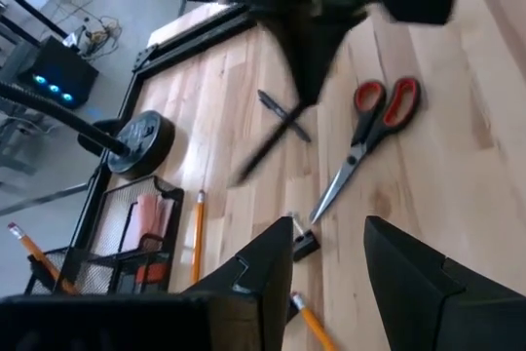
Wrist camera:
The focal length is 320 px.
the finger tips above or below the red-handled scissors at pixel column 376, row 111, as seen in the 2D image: below
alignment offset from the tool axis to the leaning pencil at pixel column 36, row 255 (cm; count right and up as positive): -29.9, -13.7
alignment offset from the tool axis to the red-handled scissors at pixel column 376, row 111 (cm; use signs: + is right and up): 7.0, 0.4
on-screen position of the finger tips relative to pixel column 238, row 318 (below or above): above
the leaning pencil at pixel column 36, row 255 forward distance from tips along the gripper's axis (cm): 18.8
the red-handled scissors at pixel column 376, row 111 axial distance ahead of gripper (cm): 27.0
